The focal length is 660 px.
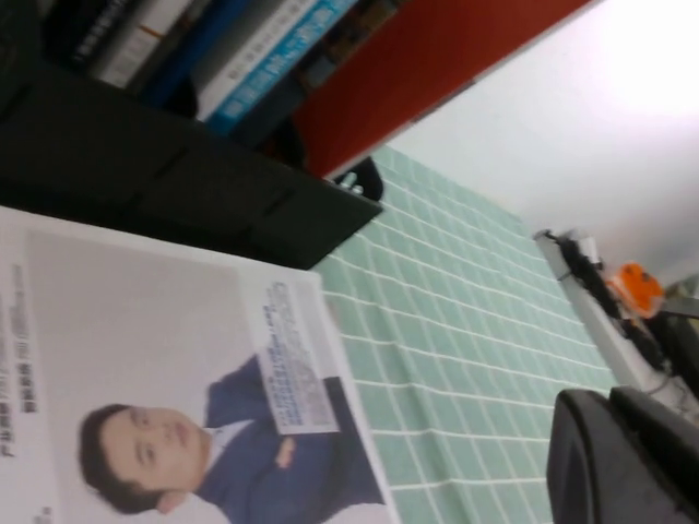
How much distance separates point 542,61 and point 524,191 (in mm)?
319

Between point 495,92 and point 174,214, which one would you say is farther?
point 495,92

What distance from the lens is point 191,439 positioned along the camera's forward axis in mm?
324

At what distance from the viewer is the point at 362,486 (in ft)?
1.31

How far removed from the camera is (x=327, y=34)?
382mm

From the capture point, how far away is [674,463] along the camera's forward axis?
0.299ft

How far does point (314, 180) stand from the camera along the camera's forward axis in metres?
0.40

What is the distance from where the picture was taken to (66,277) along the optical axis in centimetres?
32.4

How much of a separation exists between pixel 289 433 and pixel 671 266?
1.69 m

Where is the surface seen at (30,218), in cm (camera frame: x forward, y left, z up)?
(33.0, 15.8, 2.5)

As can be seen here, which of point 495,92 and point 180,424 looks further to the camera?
point 495,92

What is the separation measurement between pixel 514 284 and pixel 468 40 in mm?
582

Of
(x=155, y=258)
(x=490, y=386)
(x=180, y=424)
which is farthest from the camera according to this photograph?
(x=490, y=386)

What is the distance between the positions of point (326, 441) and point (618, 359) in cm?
95.8

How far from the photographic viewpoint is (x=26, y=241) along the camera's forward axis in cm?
32.0

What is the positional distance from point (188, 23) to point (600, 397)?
28.0 cm

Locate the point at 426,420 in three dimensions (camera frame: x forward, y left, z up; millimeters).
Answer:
(537, -61, -123)

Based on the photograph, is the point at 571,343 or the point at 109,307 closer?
the point at 109,307

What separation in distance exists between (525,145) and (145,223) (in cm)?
76.1

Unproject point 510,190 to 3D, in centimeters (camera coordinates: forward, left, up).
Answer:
(111.8, -26.9, 13.2)

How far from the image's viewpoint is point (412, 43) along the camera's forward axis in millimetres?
423

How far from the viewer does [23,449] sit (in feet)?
0.85

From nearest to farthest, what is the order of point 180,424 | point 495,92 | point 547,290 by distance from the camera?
point 180,424 < point 495,92 < point 547,290
